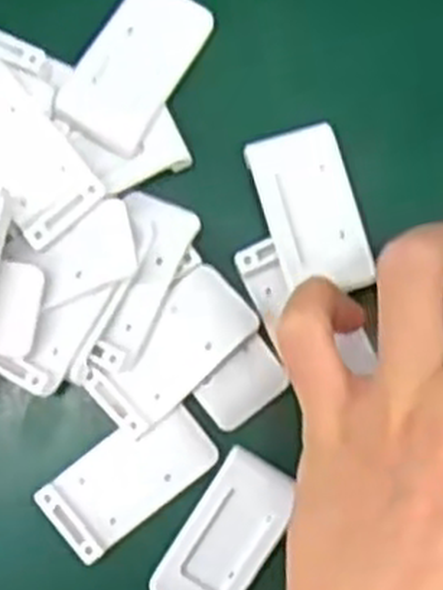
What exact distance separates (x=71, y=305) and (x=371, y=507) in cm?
11.0

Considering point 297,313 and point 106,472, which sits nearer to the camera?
point 297,313

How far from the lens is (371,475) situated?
0.797ft

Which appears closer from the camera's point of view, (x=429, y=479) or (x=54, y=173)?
(x=429, y=479)

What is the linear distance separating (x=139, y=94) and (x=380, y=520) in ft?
0.504

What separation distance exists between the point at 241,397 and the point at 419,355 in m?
0.072

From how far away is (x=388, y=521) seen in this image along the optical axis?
232 millimetres

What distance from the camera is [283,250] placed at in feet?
0.983

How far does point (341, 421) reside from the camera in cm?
25.6

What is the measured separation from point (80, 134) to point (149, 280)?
4.9 centimetres

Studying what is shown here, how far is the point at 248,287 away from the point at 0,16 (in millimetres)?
115

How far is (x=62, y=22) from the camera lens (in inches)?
12.21

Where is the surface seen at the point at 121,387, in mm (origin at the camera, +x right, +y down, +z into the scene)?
(-31, 29, 292)

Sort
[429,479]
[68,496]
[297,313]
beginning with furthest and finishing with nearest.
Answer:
[68,496] > [297,313] > [429,479]

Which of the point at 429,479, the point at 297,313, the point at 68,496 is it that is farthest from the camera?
the point at 68,496

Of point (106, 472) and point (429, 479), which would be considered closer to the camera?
point (429, 479)

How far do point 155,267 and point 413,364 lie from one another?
90 mm

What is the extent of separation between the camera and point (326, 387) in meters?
0.259

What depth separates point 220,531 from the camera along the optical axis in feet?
0.972

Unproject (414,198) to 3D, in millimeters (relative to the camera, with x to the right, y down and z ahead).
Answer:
(64, -31, 323)

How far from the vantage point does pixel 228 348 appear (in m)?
0.296

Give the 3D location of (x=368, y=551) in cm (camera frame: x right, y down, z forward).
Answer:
(3.7, 6.4, 22.9)

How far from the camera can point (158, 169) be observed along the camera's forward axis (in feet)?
0.989
